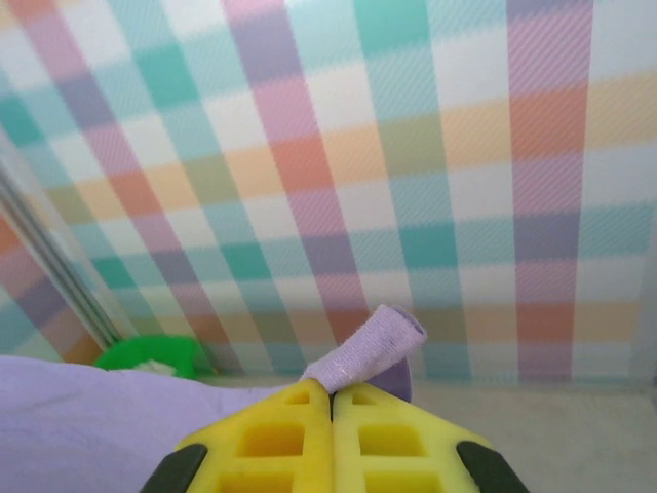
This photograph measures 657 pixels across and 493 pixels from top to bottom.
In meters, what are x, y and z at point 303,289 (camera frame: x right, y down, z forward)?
(-0.040, 0.081, 0.793)

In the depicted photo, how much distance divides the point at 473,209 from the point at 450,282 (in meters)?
0.147

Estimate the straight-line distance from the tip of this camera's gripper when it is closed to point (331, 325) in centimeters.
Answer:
74.4

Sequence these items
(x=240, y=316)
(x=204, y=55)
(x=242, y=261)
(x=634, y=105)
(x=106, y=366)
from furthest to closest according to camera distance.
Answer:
(x=106, y=366)
(x=240, y=316)
(x=242, y=261)
(x=204, y=55)
(x=634, y=105)

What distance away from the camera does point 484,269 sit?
668 millimetres

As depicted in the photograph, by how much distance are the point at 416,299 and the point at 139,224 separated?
564 millimetres

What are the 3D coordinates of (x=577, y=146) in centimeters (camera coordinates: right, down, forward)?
(33.7, -13.5, 53.1)

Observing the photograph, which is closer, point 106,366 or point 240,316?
point 240,316

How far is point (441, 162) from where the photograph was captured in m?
0.589

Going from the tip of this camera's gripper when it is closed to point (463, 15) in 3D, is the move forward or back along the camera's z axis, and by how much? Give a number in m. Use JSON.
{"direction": "forward", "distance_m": 0.392}

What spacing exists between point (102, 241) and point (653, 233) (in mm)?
993

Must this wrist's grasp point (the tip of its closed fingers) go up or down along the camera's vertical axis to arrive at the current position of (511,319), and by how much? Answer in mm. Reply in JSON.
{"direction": "down", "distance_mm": 92}

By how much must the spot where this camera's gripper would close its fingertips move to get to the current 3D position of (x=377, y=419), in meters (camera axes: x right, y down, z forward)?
(0.008, -0.005, -0.021)

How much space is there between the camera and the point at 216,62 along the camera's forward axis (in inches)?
23.28

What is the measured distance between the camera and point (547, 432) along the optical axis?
2.156 feet

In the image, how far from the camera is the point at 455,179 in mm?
597

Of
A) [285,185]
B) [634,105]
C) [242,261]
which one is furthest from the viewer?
[242,261]

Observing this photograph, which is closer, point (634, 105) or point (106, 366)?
point (634, 105)

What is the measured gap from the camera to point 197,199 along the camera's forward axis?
738 millimetres

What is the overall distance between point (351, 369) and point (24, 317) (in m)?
1.011

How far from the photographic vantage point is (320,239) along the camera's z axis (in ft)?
2.357

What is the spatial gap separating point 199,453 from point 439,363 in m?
0.808

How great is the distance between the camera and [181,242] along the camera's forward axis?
80.8cm

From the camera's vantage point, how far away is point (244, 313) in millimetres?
874

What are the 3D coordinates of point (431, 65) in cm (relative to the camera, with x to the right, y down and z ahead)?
(14.1, -23.8, 52.3)

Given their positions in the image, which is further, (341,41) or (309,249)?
(309,249)

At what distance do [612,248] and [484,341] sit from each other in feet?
0.874
